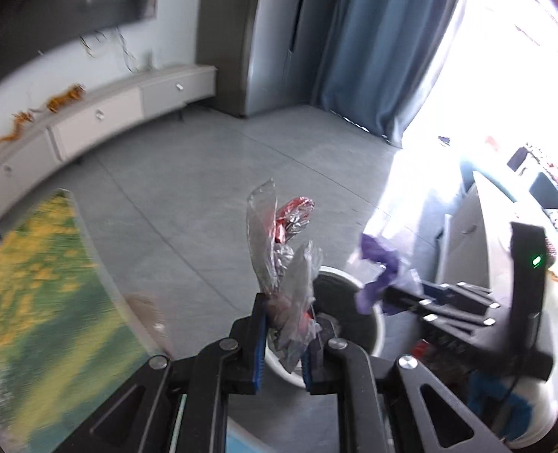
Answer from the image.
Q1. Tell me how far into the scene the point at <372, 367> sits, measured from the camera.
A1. The camera is 6.7 cm from the point at <372, 367>.

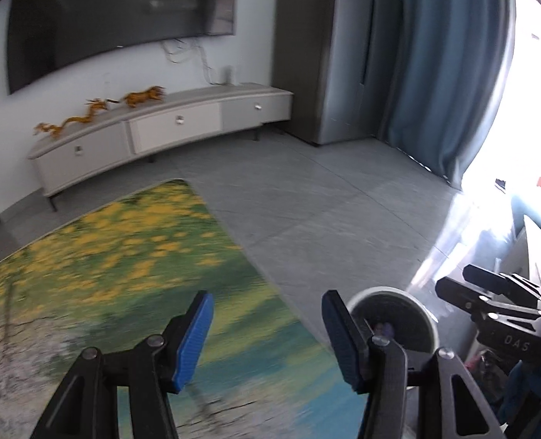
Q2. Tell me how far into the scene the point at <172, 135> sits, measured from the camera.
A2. The camera is 129.2 cm from the point at <172, 135>.

